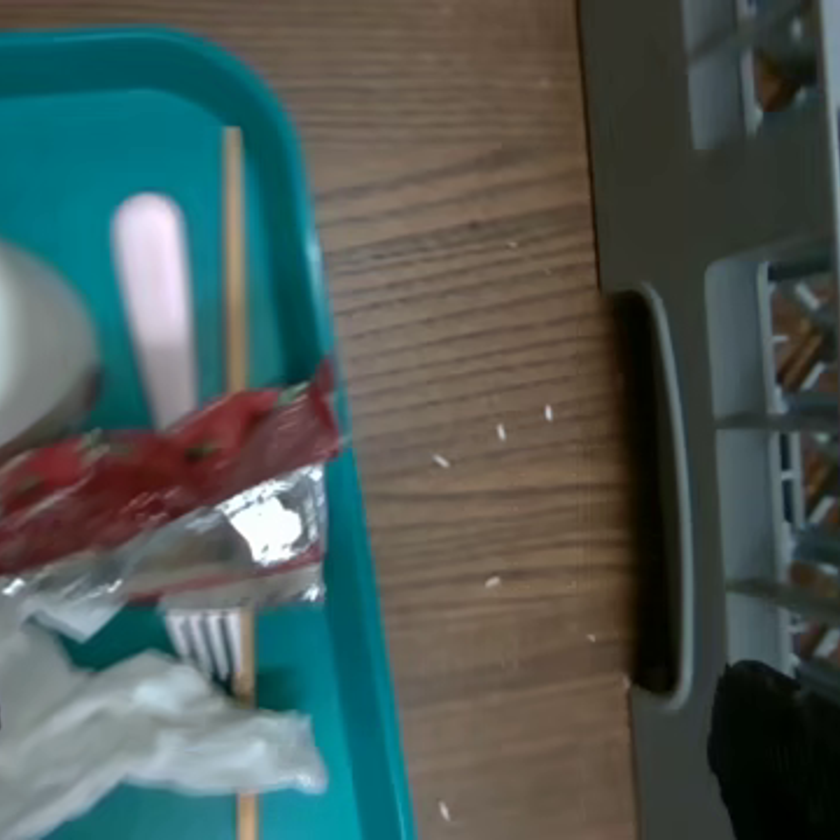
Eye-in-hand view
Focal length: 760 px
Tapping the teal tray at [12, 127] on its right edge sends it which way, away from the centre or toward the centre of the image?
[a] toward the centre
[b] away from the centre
[b] away from the centre

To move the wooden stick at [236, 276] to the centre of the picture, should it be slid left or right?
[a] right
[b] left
[a] right

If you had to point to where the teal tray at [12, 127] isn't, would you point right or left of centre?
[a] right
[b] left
[a] right

